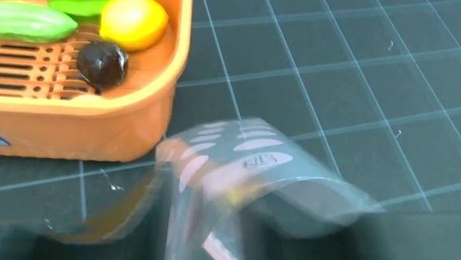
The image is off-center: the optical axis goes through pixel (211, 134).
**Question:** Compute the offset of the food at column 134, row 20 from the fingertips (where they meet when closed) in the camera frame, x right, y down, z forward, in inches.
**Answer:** (-3.6, -6.2, 9.3)

